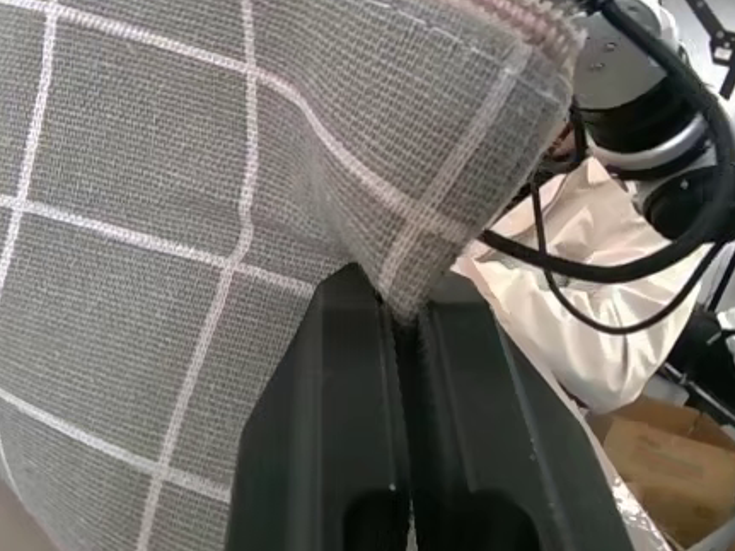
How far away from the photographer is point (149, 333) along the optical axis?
112mm

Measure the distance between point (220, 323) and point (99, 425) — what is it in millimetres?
31

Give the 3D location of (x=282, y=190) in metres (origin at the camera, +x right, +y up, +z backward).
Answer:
(-0.013, 0.013, -0.101)

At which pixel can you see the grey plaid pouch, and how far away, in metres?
(169, 248), 0.111 metres

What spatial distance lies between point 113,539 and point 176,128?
2.78 inches

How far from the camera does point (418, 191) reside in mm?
76

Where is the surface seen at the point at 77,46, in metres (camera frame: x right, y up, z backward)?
(-0.051, 0.040, -0.112)

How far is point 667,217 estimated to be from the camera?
36.2cm

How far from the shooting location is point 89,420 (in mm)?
117

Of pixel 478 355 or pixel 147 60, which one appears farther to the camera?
pixel 147 60

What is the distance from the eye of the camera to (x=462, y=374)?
69 millimetres

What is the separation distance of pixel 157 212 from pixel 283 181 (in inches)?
1.02

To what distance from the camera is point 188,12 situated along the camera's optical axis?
102 millimetres

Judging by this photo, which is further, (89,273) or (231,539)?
(89,273)

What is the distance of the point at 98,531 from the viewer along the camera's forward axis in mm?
116

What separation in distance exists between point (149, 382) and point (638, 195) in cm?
32.7

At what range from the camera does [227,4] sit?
0.10 meters

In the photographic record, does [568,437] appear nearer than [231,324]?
Yes
